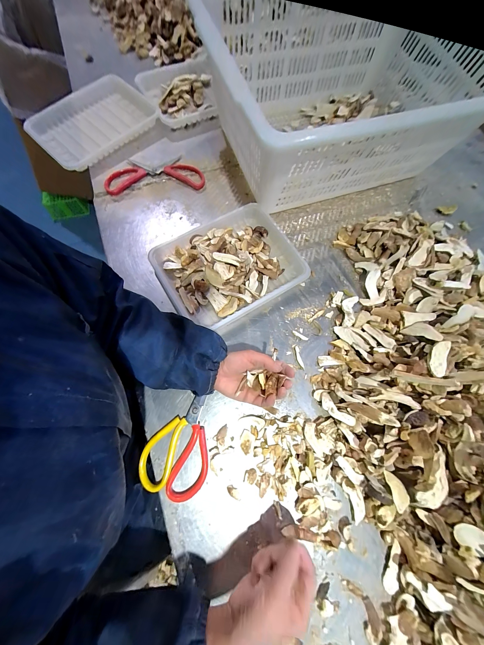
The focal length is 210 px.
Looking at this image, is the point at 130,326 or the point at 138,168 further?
the point at 138,168

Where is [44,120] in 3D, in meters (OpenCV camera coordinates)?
(-0.525, -0.537, 0.571)

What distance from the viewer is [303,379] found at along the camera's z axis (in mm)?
391

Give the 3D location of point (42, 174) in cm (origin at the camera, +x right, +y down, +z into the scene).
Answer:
(-130.9, -97.5, 141.0)

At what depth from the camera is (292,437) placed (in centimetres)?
36.0

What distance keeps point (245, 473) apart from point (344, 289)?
1.280ft

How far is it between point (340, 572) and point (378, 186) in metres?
0.750

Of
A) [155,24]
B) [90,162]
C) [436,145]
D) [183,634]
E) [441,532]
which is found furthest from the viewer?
[155,24]

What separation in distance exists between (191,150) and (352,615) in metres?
0.949

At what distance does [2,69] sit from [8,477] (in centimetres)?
161.0

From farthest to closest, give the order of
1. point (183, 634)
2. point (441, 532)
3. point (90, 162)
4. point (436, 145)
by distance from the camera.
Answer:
point (90, 162)
point (436, 145)
point (441, 532)
point (183, 634)

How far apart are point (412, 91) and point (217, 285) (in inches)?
26.04

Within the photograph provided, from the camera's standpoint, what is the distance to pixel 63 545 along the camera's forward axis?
179 millimetres

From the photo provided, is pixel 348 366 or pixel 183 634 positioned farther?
pixel 348 366

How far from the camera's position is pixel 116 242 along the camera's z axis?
18.08 inches

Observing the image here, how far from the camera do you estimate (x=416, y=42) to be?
456 millimetres

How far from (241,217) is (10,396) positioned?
0.462m

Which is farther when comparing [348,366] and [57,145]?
[57,145]

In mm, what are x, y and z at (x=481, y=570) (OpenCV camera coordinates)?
(294, 305, 263)

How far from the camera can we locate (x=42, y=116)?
0.576 meters

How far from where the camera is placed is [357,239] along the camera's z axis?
1.513ft

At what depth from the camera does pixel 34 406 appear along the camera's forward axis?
0.171 m

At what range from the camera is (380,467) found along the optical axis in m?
0.334
